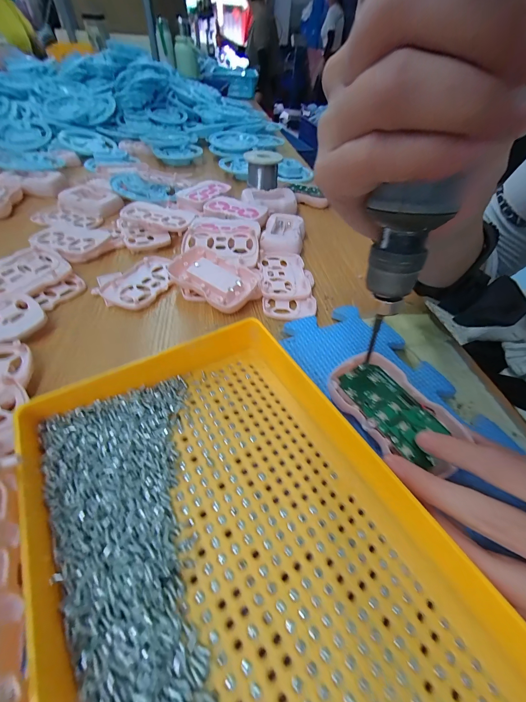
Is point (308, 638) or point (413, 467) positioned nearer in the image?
point (308, 638)

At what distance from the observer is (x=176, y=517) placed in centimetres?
13.6

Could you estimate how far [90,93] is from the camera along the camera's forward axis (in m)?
0.65

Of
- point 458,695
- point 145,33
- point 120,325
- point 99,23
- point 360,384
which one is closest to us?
point 458,695

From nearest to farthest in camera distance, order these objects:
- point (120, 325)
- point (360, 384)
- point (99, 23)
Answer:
1. point (360, 384)
2. point (120, 325)
3. point (99, 23)

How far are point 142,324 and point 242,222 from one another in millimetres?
199

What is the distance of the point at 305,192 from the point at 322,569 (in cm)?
50.7

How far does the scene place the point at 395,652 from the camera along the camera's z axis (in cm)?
10.9

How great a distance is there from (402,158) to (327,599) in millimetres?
174

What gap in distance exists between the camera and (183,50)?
4.251 ft

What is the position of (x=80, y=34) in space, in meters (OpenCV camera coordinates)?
(-0.745, -1.291, 1.109)

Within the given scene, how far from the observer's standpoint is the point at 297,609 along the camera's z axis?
0.382ft

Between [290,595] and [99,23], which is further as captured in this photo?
[99,23]

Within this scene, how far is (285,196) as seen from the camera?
432mm

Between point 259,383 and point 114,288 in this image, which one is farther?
point 114,288

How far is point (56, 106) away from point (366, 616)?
0.95m

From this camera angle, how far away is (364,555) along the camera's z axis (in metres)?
0.13

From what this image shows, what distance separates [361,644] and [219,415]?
0.12 meters

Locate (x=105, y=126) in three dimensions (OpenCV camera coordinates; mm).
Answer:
(-358, -510, 617)

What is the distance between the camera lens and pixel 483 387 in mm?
226

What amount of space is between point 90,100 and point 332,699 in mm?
971

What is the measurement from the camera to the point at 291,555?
129 mm

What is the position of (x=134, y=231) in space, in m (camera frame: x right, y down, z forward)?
(-0.166, -0.155, 0.351)
